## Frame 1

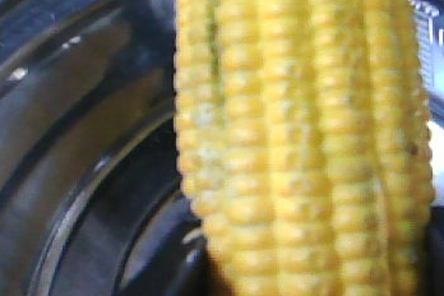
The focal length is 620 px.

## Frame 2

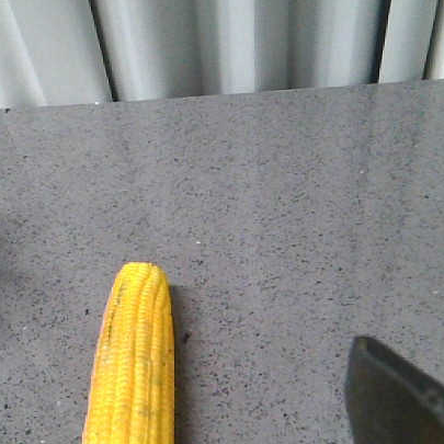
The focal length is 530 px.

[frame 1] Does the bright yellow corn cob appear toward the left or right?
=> right
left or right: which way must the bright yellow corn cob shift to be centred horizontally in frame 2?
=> right
